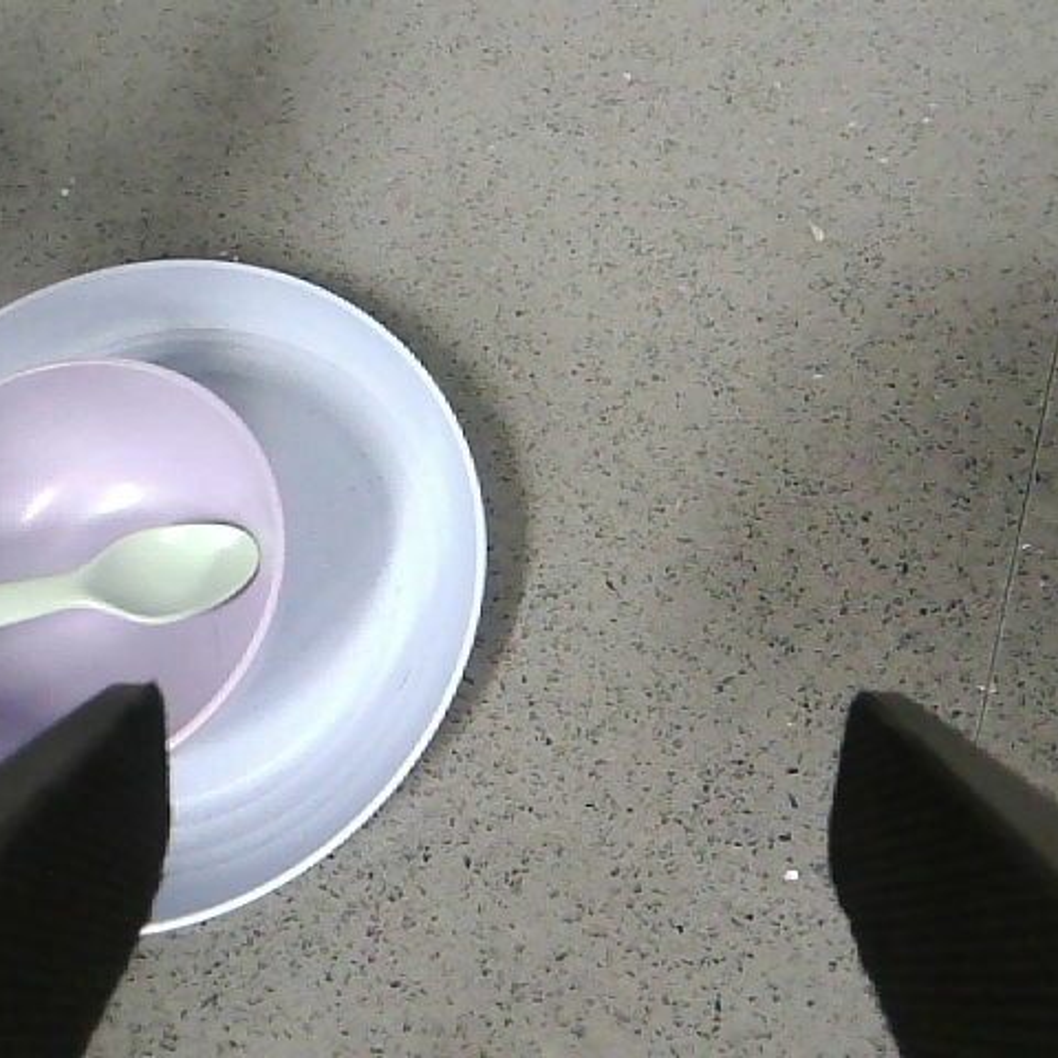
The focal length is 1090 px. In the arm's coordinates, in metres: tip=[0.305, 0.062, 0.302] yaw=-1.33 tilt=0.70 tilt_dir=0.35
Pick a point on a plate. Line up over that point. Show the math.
Plate: at (369, 552)
Going straight down, the gripper lands at: (568, 824)
Gap right in the image ≈ -0.067 m
Gap up in the image ≈ 0.088 m
Image right, in the arm's axes = (cos(yaw), sin(yaw)) = (cos(-1.33), sin(-1.33)) = (0.238, -0.971)
Image up, in the arm's axes = (-sin(yaw), cos(yaw)) = (0.971, 0.238)
Move = gap right · image right + gap up · image up = -0.067 · (0.238, -0.971) + 0.088 · (0.971, 0.238) = (0.070, 0.086) m
Goal = tip + move = (0.305, 0.062) + (0.070, 0.086) = (0.375, 0.148) m
Length of the move = √(0.070² + 0.086²) = 0.111 m
Lined up before moving (within 0.02 m)? 0.111 ≥ 0.02, so no
